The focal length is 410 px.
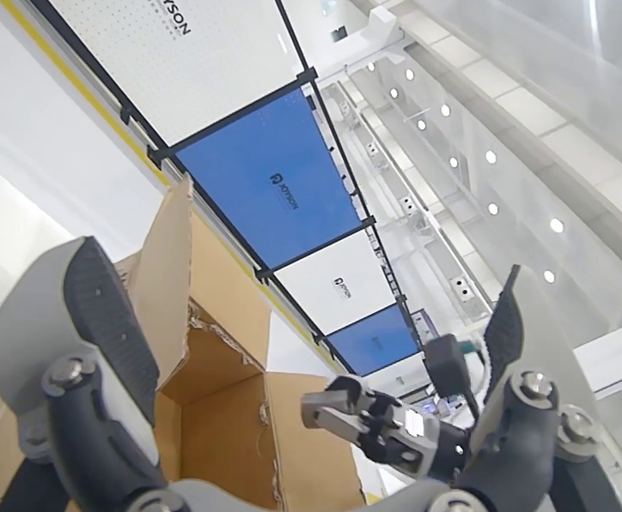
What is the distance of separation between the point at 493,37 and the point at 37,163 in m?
6.94

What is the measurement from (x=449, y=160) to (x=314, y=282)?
5363 mm

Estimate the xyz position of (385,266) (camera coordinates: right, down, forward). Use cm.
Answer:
(75.5, 10.5, 416.7)

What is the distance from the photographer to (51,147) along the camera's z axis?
1700 mm

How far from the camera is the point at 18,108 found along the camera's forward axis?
1599mm

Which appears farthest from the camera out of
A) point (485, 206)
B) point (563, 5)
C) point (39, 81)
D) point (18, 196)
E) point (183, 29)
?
point (485, 206)

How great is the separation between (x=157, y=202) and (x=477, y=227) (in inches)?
265.41

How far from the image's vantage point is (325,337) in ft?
15.38

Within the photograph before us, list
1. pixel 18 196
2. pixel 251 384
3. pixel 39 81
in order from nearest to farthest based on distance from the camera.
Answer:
pixel 18 196 → pixel 251 384 → pixel 39 81

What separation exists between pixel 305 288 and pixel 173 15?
263.5 cm

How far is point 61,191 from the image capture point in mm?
1636

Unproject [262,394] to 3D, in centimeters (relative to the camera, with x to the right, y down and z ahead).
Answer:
(-7.4, 21.5, 63.2)

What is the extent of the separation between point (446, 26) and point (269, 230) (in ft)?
19.64

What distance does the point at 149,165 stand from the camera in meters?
2.56

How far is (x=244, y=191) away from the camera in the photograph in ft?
10.06

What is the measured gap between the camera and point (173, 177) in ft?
9.26

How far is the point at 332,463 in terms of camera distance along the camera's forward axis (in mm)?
595

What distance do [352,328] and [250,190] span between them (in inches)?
89.34

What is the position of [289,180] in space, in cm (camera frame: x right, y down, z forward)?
(-16.3, -57.5, 311.9)

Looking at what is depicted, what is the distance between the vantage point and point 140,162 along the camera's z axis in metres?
2.46

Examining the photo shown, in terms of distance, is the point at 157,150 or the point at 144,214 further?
the point at 157,150

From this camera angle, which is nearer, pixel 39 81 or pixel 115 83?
pixel 39 81

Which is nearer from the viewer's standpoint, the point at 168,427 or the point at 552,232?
the point at 168,427
